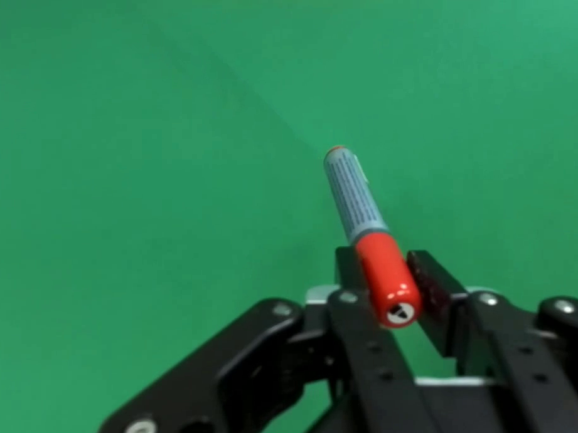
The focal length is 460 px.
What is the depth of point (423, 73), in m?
0.37
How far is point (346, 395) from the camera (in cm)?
9.5
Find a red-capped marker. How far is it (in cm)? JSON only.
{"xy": [393, 287], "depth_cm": 14.6}
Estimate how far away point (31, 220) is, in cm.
38.1
